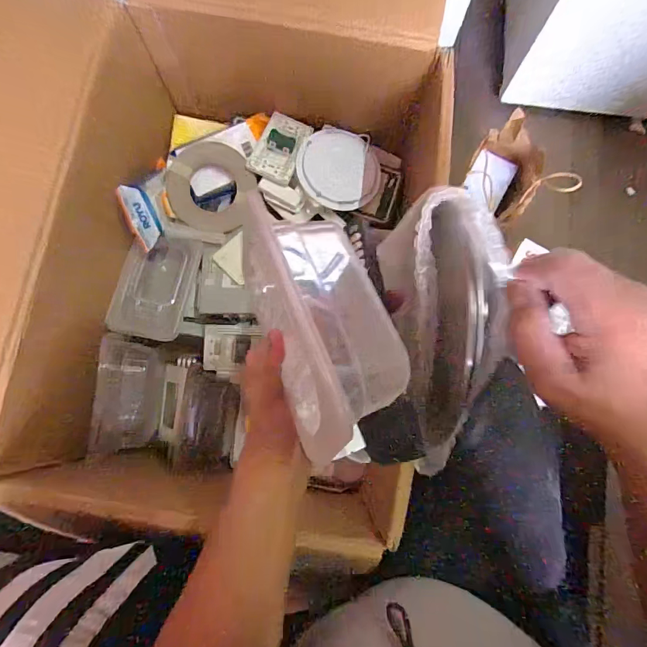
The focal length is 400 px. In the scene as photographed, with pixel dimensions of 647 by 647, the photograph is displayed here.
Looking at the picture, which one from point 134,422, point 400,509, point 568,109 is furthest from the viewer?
point 568,109

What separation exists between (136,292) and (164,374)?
0.134 metres

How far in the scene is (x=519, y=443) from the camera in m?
0.357

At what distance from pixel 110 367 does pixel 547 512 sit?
530mm

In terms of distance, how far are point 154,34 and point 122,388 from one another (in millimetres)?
484

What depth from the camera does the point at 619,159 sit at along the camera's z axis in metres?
0.923

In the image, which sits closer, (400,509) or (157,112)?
(400,509)

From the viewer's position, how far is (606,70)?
3.062 feet

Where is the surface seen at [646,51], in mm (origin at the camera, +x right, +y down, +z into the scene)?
(702, -590, 879)

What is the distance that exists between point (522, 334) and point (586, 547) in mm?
191

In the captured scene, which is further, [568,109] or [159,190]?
[568,109]

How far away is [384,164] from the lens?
0.670 meters

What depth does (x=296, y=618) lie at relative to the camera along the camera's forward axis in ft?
1.143

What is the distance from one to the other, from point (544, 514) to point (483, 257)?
0.749ft

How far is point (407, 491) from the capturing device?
1.307 ft

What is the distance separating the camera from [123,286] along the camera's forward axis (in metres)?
0.598

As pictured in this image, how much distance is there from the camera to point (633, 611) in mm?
274

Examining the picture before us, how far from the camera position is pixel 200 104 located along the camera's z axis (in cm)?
64.3

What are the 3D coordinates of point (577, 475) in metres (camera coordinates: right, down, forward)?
(0.201, 0.121, 0.320)

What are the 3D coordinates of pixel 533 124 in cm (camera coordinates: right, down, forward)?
(55.1, -52.4, 106.4)

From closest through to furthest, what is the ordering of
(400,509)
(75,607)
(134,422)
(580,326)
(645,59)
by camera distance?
(580,326)
(75,607)
(400,509)
(134,422)
(645,59)

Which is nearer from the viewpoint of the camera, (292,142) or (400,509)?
(400,509)

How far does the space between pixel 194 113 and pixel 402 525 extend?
0.657 metres
